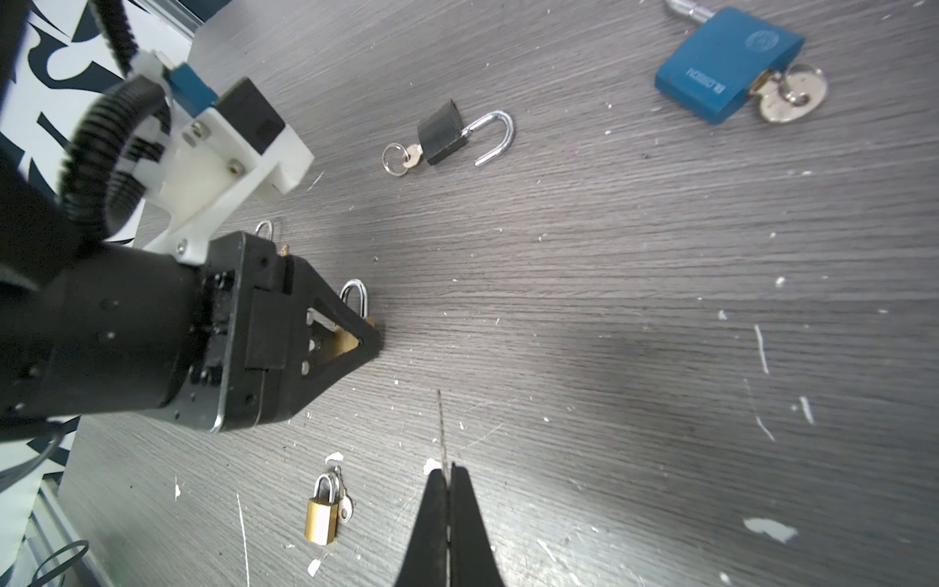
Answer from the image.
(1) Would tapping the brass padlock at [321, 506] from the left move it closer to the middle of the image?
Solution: Yes
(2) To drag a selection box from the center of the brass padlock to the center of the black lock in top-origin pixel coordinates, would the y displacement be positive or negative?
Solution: Negative
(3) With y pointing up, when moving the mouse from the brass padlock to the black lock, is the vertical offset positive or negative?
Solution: Positive
